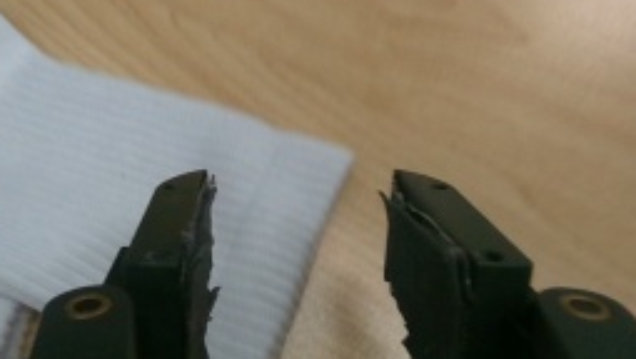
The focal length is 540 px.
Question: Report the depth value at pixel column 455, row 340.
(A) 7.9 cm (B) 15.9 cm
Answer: (A)

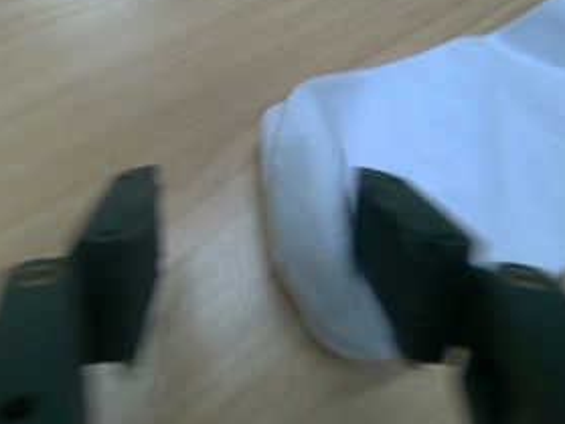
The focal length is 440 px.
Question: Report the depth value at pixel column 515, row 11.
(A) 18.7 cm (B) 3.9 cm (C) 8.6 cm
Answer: (A)

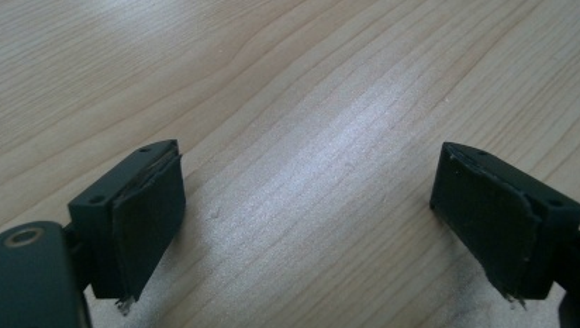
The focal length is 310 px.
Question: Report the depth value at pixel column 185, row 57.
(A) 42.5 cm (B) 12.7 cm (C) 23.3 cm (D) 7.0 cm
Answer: (B)

